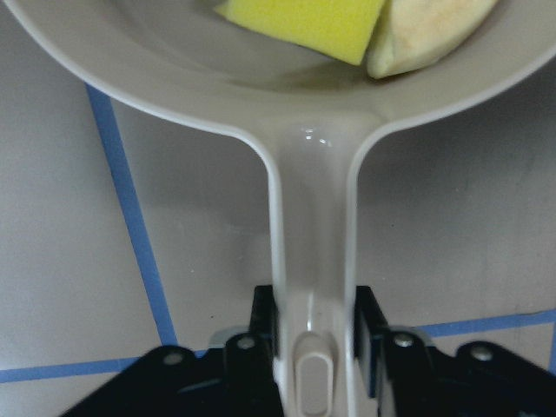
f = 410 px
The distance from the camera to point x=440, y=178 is 20.9 cm.
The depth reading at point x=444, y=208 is 21.5 cm.
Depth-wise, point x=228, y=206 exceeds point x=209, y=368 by 10.8 cm.
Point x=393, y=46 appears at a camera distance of 16.1 cm.
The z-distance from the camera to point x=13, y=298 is 23.1 cm.
